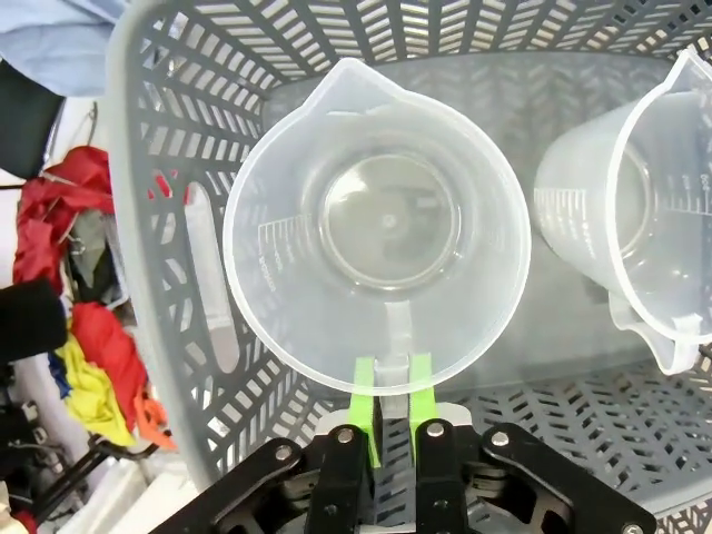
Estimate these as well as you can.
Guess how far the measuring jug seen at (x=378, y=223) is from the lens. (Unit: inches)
About 8.4 inches from the camera.
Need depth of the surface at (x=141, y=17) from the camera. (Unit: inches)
4.2 inches.
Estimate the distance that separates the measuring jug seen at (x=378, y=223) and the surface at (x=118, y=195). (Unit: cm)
My estimate is 13.1 centimetres.
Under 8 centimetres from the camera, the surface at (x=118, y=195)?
nope
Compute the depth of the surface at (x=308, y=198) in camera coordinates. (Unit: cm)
18.8 centimetres, roughly.
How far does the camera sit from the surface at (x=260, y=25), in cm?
Its depth is about 14.2 centimetres.
